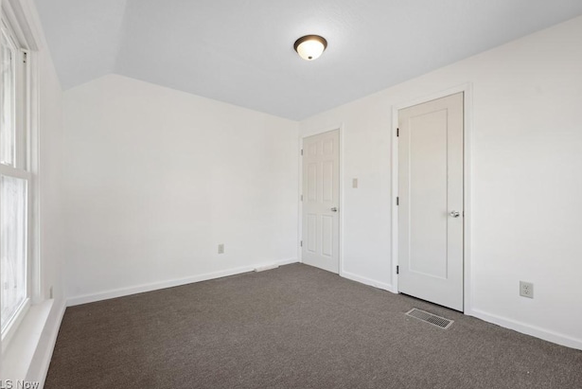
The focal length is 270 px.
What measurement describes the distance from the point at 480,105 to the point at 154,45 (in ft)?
9.50

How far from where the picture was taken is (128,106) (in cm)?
287

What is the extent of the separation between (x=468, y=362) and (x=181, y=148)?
3.34 meters

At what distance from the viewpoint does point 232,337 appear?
2.06m

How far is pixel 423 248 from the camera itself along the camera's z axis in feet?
9.19

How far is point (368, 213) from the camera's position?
10.9ft

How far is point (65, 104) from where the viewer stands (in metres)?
2.56

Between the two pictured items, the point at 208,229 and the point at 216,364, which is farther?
the point at 208,229

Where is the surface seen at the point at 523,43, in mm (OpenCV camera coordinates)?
(1875, -1220, 2167)

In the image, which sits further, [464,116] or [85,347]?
[464,116]

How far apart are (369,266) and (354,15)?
8.62 ft

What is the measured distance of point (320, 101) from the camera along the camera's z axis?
3558 millimetres

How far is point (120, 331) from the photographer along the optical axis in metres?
2.12

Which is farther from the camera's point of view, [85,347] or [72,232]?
[72,232]

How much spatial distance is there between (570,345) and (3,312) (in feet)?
11.4

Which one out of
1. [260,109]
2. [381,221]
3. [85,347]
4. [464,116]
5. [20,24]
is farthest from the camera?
[260,109]

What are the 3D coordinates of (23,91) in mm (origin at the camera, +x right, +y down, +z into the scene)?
(-1584, -610, 1565)

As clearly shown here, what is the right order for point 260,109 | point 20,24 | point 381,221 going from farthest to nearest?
1. point 260,109
2. point 381,221
3. point 20,24

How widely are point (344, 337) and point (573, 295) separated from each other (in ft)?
5.46

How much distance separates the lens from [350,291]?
3.07 metres

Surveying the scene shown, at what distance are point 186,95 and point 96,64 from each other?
1.00 metres

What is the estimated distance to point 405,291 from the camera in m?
2.94

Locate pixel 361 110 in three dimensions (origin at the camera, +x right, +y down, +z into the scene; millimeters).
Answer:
(900, -1069, 3397)
